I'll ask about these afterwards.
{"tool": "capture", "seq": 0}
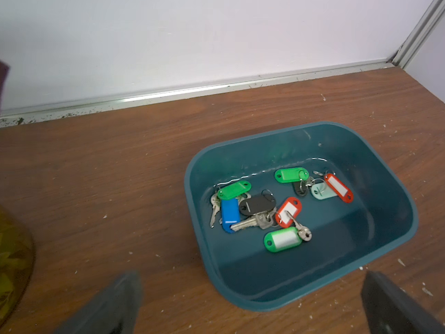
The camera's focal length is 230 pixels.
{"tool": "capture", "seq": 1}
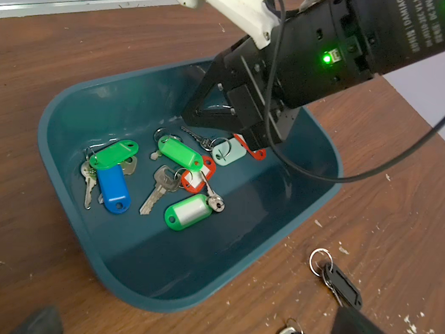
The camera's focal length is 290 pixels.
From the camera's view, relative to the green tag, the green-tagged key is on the left.
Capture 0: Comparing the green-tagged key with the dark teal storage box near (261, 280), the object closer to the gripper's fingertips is the dark teal storage box.
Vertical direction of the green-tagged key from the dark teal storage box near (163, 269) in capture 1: up
